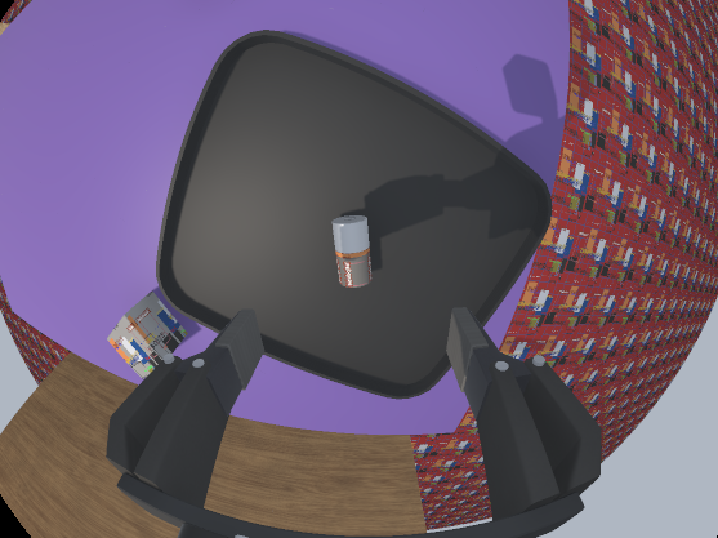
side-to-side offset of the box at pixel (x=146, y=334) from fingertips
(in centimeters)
From here, 21.1 cm left.
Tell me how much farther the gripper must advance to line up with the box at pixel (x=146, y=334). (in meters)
It's 0.058 m.
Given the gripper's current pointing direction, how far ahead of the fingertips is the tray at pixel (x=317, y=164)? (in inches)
4.1 in ahead.
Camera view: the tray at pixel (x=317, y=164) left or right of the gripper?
left
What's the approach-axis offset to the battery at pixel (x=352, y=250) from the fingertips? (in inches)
Approximately 3.2 in.
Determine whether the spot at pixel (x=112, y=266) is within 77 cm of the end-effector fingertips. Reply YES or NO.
YES
